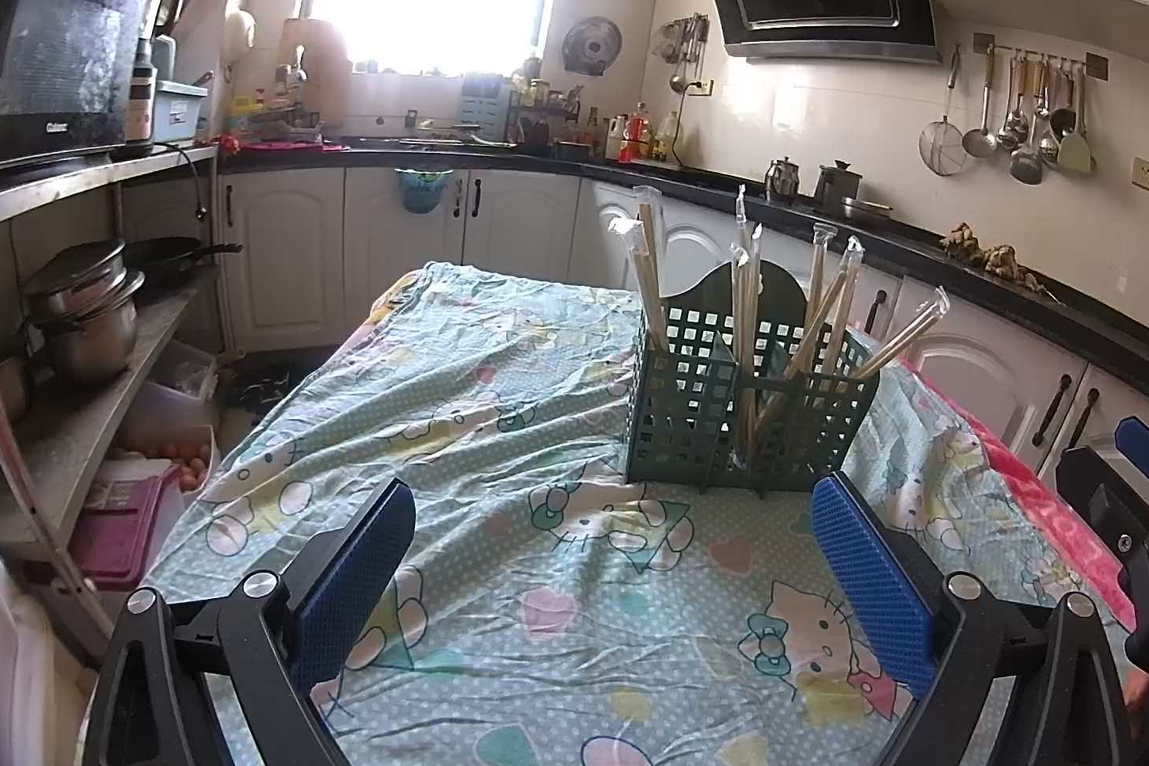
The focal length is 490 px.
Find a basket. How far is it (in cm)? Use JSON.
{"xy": [683, 396], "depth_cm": 32.3}
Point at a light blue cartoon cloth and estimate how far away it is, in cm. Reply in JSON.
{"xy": [587, 657], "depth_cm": 20.8}
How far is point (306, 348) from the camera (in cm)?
140.1
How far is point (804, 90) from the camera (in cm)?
144.3
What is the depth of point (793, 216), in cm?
94.1
